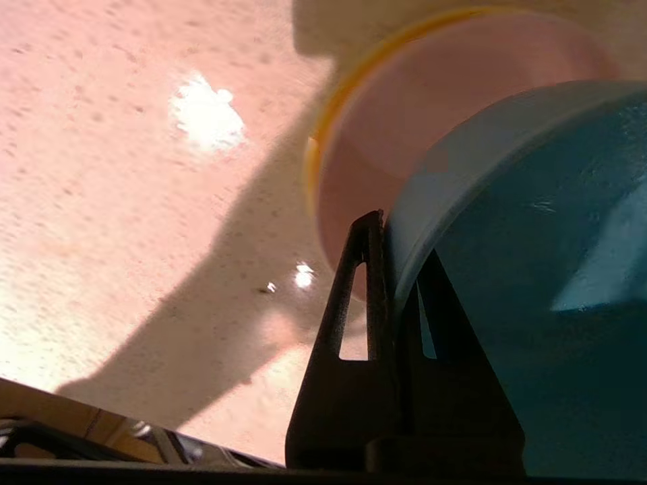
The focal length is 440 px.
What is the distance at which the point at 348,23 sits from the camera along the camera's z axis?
17.9 cm

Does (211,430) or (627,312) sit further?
(211,430)

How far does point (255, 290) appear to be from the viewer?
261 millimetres

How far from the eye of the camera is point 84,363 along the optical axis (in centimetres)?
28.9

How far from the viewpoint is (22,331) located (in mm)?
270

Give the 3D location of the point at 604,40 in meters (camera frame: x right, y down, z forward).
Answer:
(0.127, -0.091, 0.191)

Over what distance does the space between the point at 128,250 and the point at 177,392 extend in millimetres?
125

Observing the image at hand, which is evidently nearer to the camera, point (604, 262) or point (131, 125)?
point (604, 262)

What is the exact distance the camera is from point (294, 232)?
238 millimetres

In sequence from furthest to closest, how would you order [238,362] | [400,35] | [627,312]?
[238,362], [400,35], [627,312]

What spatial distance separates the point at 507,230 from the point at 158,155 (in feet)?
0.516

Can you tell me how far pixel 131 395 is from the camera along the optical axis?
0.311 metres

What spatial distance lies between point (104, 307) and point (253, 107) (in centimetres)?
15.3

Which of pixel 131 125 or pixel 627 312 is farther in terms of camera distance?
pixel 131 125

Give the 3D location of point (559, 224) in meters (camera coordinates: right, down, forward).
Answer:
(0.082, -0.006, 0.148)

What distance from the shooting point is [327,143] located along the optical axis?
8.16 inches

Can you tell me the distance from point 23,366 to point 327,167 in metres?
0.240

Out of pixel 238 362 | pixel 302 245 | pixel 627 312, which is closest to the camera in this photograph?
pixel 627 312

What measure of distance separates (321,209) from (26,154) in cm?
13.8

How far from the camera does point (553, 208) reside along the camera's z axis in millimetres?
144

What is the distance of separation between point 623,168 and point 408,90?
3.77 inches

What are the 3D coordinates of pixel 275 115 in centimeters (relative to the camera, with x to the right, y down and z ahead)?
(-2.2, -5.8, 20.0)

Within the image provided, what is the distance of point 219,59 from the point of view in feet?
0.608
